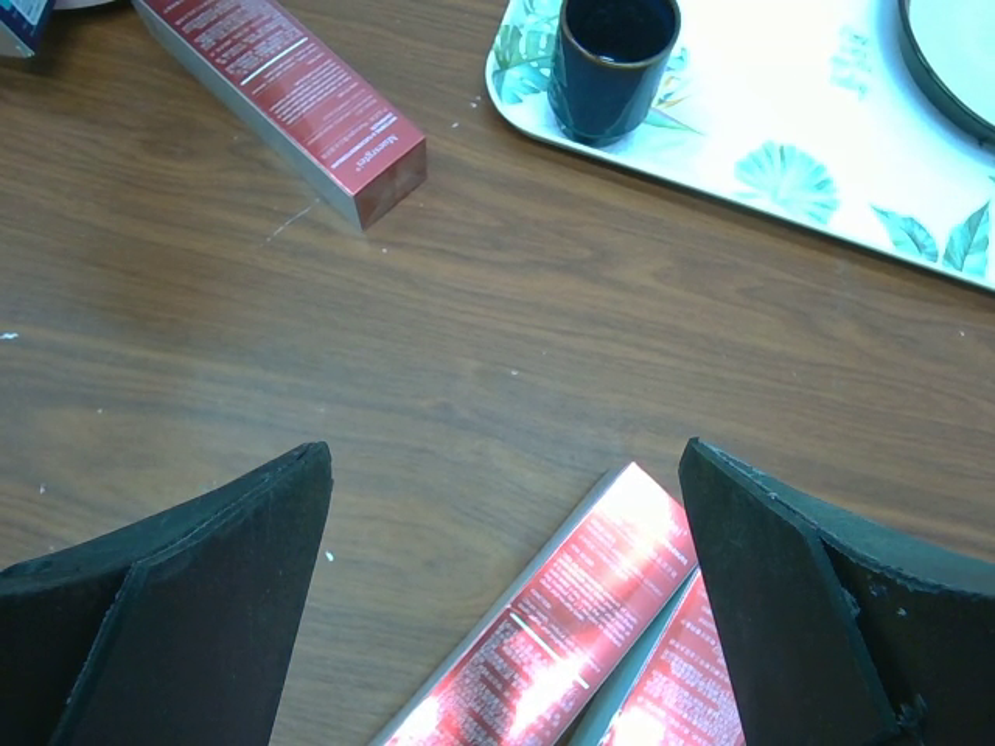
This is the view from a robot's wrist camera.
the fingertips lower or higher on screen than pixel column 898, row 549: higher
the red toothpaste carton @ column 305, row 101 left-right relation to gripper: left
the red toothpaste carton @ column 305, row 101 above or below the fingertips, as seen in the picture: above
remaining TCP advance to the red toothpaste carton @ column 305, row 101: 0.253 meters
